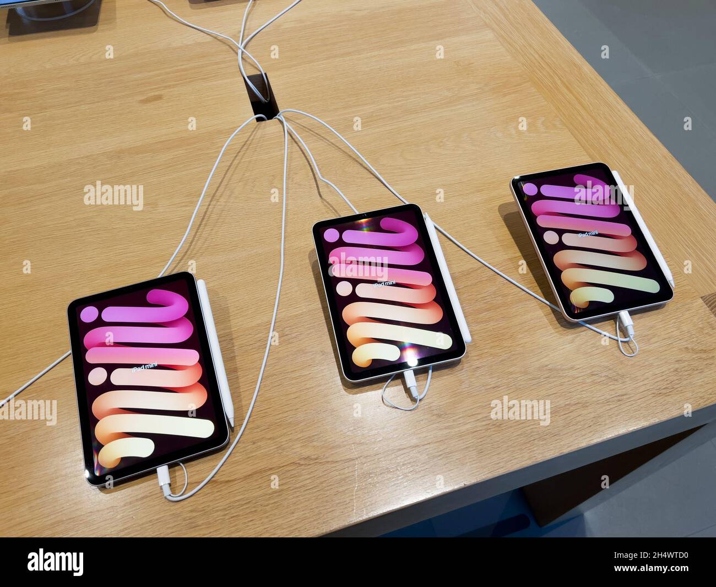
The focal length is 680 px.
1. how long the white cable connector at (629, 332) is, in cm?
5.1
2. Width of the ipad mini tablet at (143, 378) greater than 6.7 centimeters?
yes
3. Ignore everything else; how wide is the white stylus at (215, 351), in cm?
0.9
4. Compute the real length of the white stylus at (215, 351). In cm, please.
15.5
5. How far off is the white cable connector at (629, 332) from whoever took this picture, in cm?
72.1
